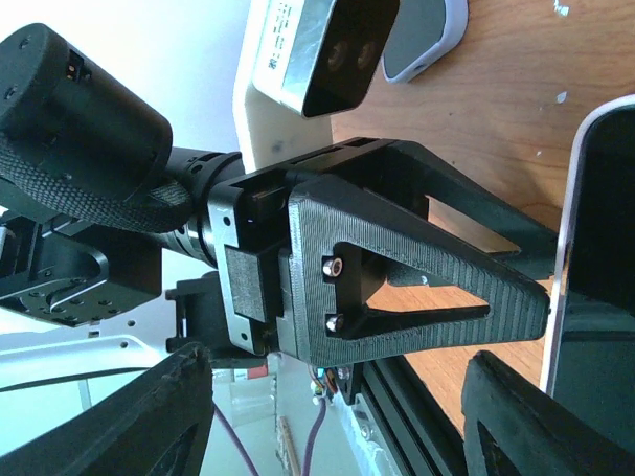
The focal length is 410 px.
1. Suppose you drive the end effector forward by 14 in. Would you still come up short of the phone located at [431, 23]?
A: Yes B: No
B
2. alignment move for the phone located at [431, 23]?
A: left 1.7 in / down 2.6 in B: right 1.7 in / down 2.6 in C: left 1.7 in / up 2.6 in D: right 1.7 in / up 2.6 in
D
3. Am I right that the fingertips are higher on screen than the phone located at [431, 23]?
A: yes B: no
B
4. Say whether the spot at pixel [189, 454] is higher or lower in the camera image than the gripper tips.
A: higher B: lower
B
